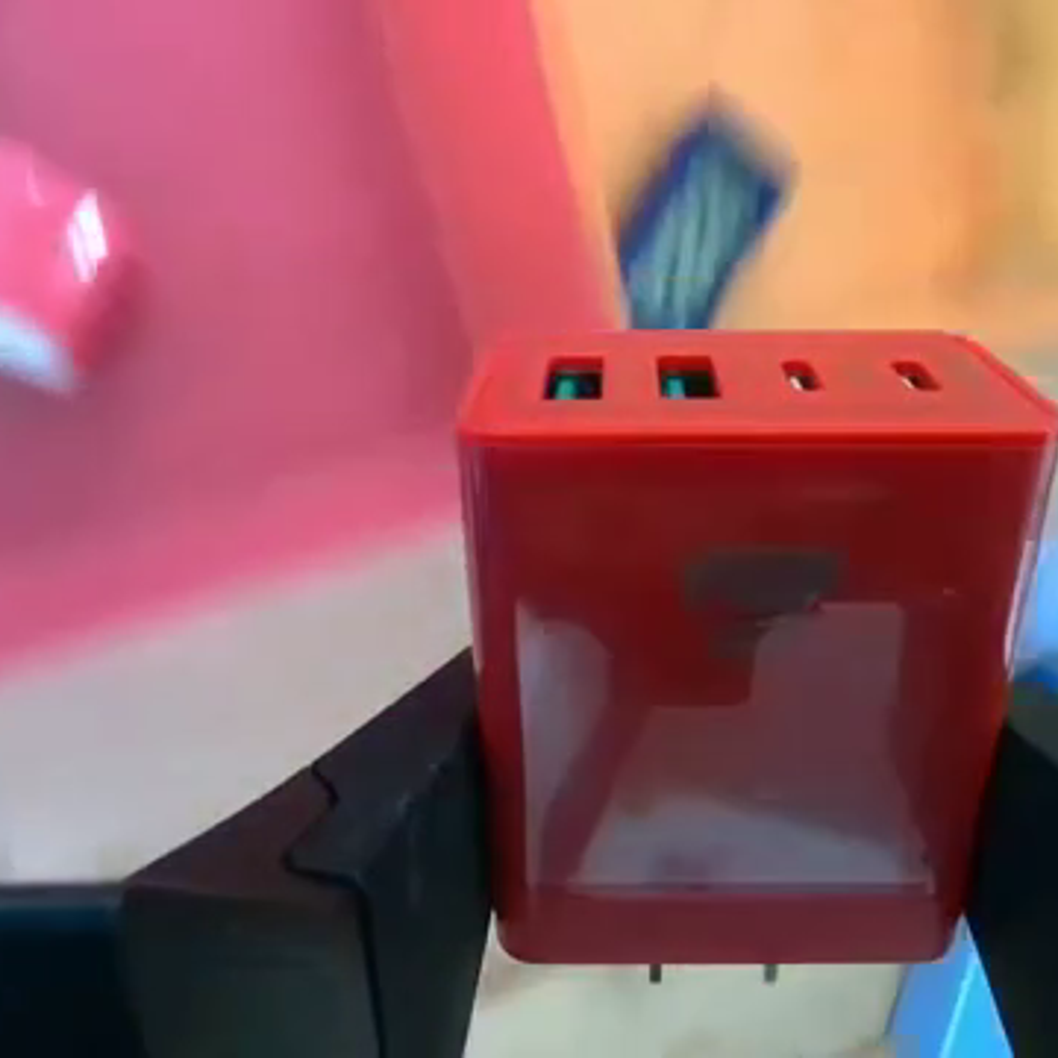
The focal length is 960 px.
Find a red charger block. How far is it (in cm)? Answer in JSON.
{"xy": [759, 636], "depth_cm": 7.7}
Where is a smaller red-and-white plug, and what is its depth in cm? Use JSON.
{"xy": [22, 263], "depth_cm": 19.5}
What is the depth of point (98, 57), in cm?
21.0
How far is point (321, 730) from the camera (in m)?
0.253
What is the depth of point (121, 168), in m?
0.215
